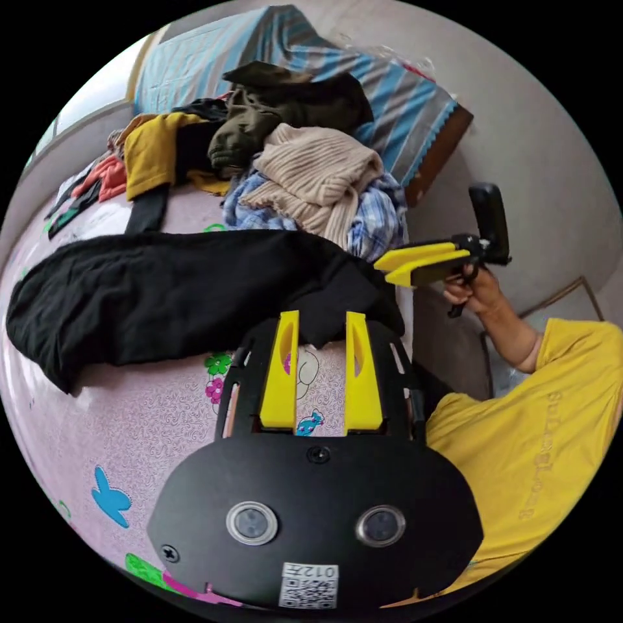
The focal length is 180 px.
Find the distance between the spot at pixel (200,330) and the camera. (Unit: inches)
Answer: Its depth is about 7.2in.
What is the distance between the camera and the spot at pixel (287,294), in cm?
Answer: It's about 23.1cm away.
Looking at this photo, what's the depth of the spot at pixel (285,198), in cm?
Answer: Looks like 26.3cm.
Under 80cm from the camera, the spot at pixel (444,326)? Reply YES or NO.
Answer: NO
